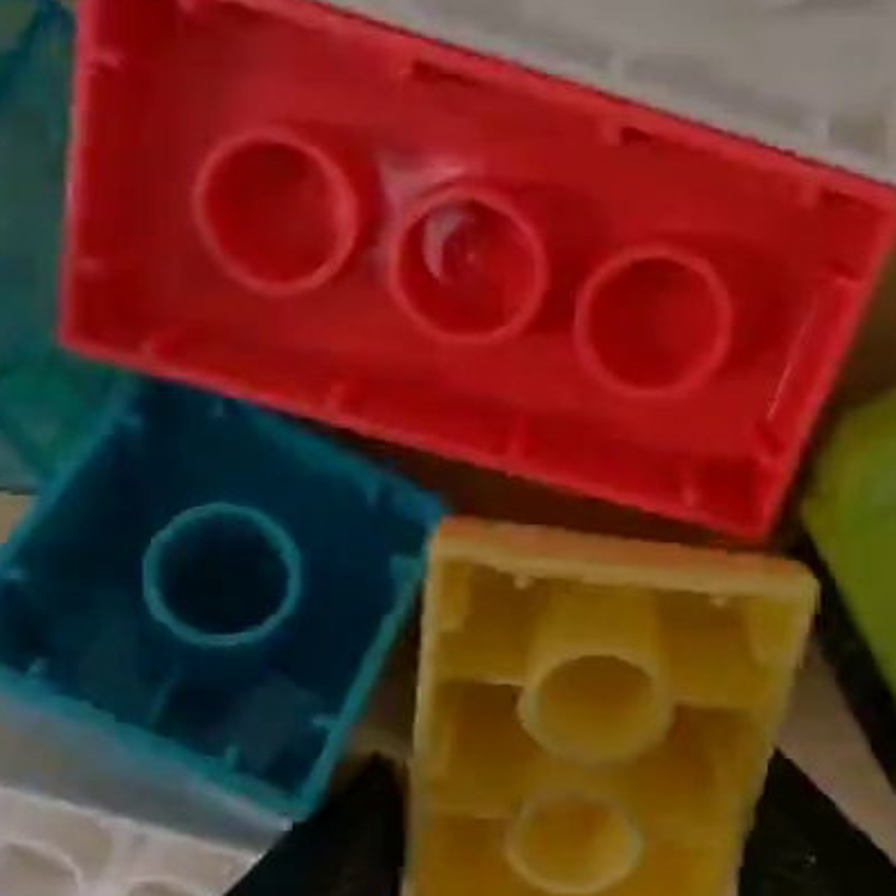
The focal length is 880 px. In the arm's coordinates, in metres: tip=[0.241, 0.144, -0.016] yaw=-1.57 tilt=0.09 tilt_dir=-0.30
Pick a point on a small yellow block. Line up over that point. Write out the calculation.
Small yellow block: pixel (579, 721)
Where the gripper would land: (570, 798)
Error right in the image: about 0.000 m
Error up in the image: about 0.016 m
Image right, in the arm's axes = (cos(yaw), sin(yaw)) = (cos(-1.57), sin(-1.57)) = (0.001, -1.000)
Image up, in the arm's axes = (-sin(yaw), cos(yaw)) = (1.000, 0.001)
Move = error right * image right + error up * image up = 0.000 * (0.001, -1.000) + 0.016 * (1.000, 0.001) = (0.016, 0.000) m
Goal = tip + move = (0.241, 0.144) + (0.016, 0.000) = (0.257, 0.144) m
Length of the move = sqrt(0.016^2 + 0.000^2) = 0.016 m
Lined up before the move (within 0.02 m)? 0.016 < 0.02, so yes
